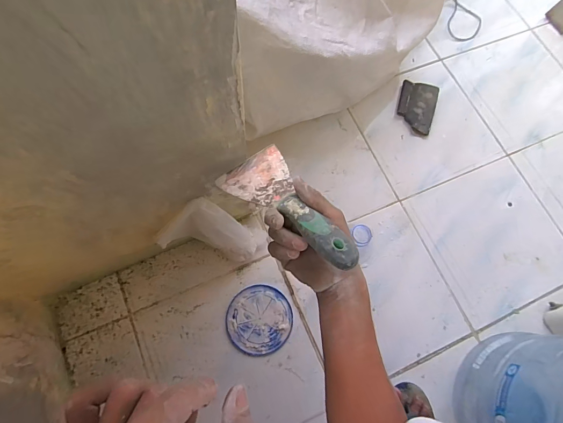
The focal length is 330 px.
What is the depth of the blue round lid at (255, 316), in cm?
63.7
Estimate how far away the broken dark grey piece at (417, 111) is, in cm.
79.7
